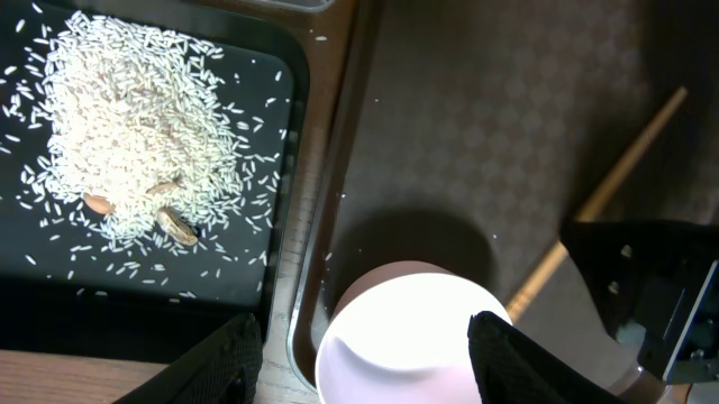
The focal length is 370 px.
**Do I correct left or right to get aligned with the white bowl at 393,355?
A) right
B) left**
A

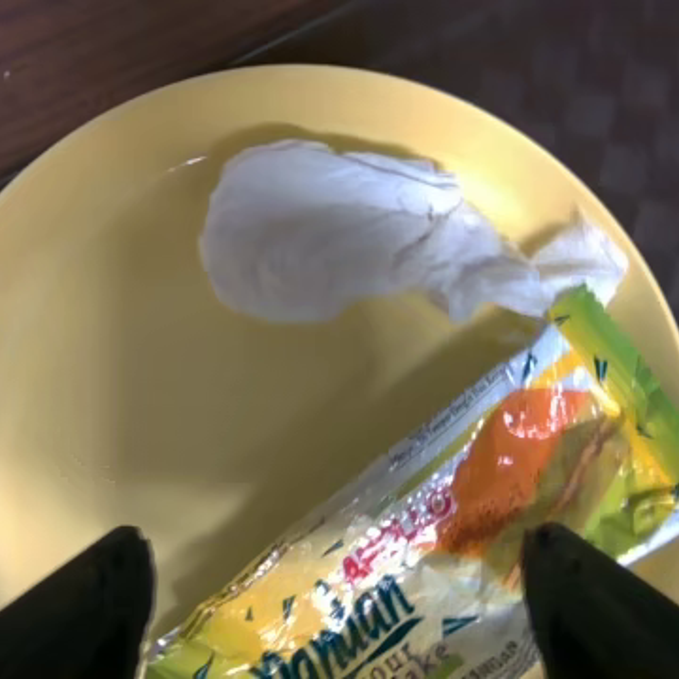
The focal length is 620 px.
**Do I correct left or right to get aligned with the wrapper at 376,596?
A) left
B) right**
B

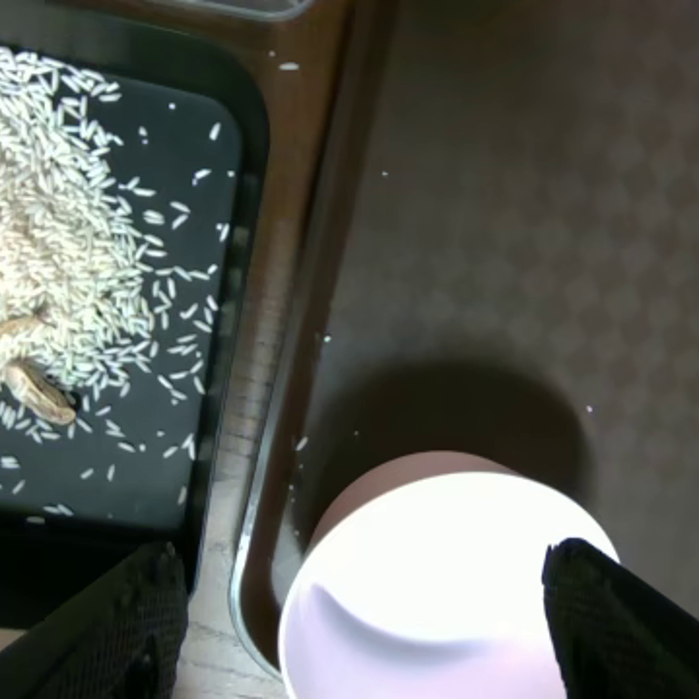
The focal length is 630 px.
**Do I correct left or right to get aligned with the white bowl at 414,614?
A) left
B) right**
B

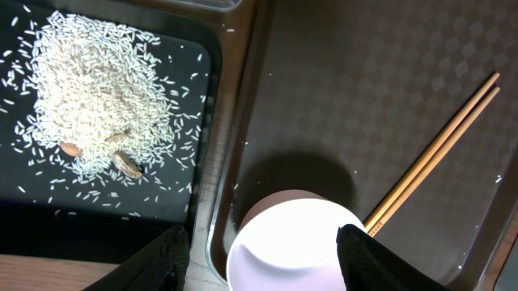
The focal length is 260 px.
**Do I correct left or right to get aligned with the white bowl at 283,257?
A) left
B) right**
B

